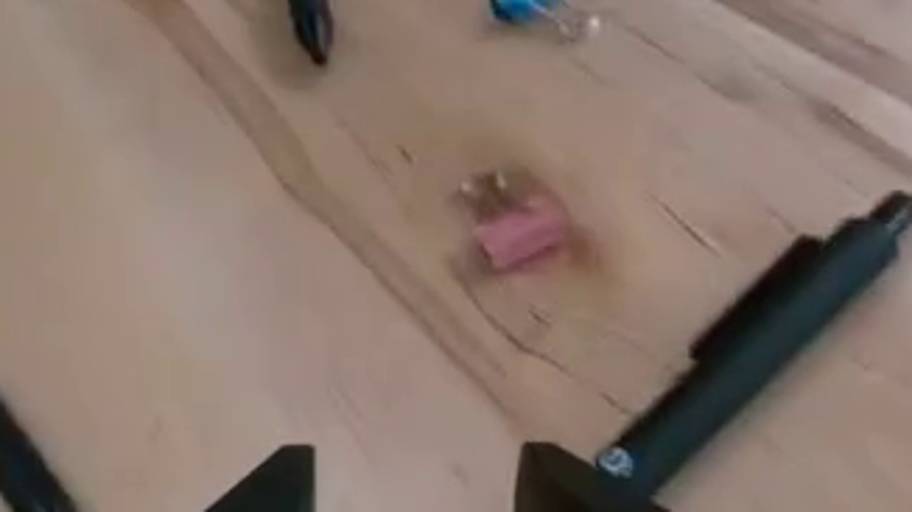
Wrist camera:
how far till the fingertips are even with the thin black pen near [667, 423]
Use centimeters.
Roughly 2.6cm ahead of the tips.
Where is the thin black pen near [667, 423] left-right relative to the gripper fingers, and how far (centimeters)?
About 3.7cm to the right, I think.
